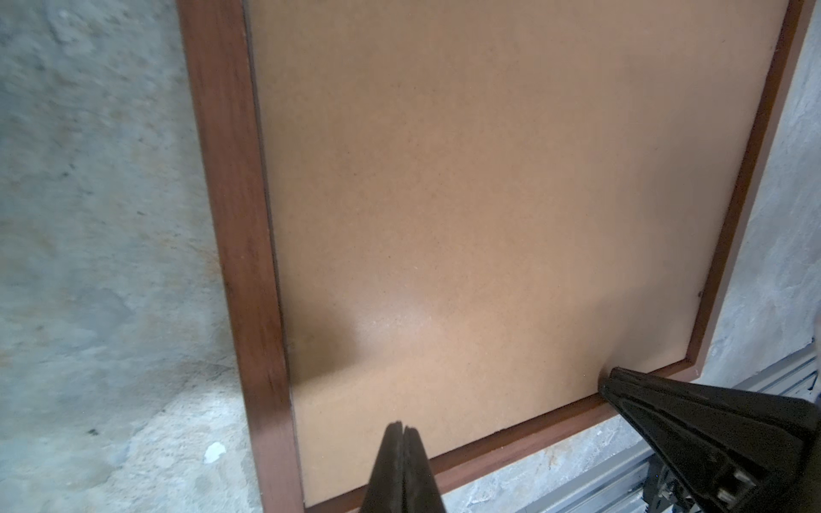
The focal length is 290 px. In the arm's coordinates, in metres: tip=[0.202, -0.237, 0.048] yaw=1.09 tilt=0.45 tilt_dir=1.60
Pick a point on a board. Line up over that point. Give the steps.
Board: at (488, 200)
Where the gripper would land: (365, 374)
Gap right in the picture: about 0.056 m
Gap up in the picture: about 0.068 m
Picture right, in the arm's axes = (cos(yaw), sin(yaw)) = (cos(1.09), sin(1.09)) = (0.462, 0.887)
Picture up, in the arm's axes = (-sin(yaw), cos(yaw)) = (-0.887, 0.462)
Move = gap right * picture right + gap up * picture up = 0.056 * (0.462, 0.887) + 0.068 * (-0.887, 0.462) = (-0.034, 0.081) m
New position = tip + move = (0.202, -0.237) + (-0.034, 0.081) = (0.168, -0.156) m
Distance to move = sqrt((-0.034)^2 + 0.081^2) = 0.088 m
Lined up to begin with (within 0.02 m)? 0.088 >= 0.02, so no
